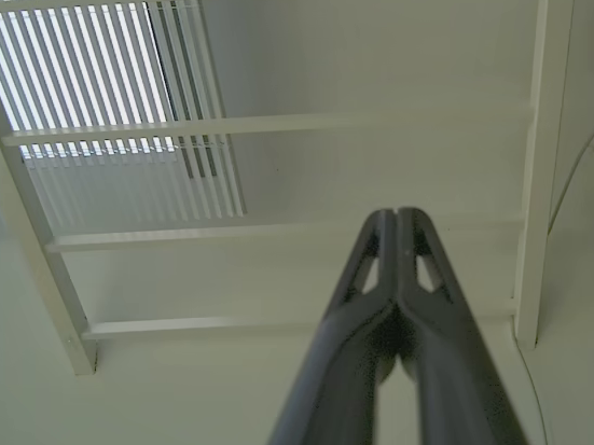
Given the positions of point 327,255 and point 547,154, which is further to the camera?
point 327,255

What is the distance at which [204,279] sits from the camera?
3.515ft

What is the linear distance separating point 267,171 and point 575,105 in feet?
1.963

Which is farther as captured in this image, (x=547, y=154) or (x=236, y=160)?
(x=236, y=160)

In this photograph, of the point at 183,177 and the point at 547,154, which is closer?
the point at 547,154

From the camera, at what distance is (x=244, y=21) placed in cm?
92.7

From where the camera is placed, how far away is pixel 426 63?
924mm

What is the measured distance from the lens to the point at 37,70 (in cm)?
92.9

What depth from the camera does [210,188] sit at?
1.105 meters

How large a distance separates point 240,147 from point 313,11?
0.983 ft

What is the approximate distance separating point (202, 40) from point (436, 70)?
413 mm

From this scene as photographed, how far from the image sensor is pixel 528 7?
0.838m

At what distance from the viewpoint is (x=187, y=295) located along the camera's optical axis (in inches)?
42.11

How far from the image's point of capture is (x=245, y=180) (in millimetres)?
1089

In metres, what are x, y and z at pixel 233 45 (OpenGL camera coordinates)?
(-0.113, 0.317, -0.953)

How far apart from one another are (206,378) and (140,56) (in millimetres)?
592

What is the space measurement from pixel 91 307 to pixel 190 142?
37.1cm

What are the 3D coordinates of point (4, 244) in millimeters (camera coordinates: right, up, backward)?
(-609, -43, -1211)

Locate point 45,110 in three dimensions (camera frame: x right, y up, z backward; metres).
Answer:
(-0.433, 0.196, -0.974)

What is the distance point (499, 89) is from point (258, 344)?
66.2cm

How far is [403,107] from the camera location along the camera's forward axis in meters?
0.972
